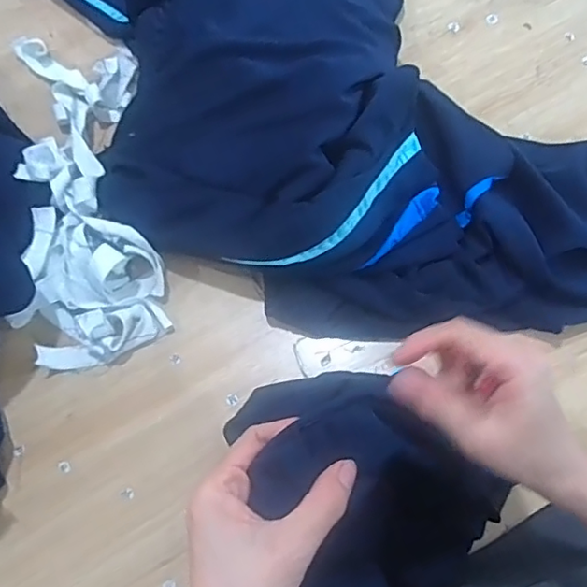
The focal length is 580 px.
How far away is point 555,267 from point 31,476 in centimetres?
49.4

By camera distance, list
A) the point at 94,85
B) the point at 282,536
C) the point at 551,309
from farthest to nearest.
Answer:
the point at 94,85, the point at 551,309, the point at 282,536

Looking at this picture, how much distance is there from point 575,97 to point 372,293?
31.9 cm

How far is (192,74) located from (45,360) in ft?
0.941

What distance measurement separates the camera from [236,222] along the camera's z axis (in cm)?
51.2

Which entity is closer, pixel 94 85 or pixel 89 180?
pixel 89 180

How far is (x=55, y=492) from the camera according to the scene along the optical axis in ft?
1.721

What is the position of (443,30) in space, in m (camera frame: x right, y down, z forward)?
(0.172, -0.294, 0.656)

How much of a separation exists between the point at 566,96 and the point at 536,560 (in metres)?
0.466

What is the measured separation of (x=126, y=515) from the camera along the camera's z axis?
20.09 inches

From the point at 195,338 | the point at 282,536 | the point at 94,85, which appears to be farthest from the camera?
the point at 94,85

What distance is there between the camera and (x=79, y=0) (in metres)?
0.696

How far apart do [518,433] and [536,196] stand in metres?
0.286

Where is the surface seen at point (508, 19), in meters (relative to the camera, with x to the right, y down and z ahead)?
(0.245, -0.307, 0.648)

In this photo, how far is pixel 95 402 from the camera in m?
0.554

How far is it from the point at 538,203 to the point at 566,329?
11.7cm

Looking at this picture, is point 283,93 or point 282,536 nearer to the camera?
point 282,536

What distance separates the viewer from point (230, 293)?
1.874 ft

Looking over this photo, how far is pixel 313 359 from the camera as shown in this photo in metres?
0.538

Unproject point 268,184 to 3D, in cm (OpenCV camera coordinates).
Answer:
(-1.7, -8.9, 49.8)

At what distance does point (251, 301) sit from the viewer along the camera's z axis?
56.6 cm

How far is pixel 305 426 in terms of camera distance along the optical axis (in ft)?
1.013

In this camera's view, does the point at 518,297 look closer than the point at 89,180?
Yes
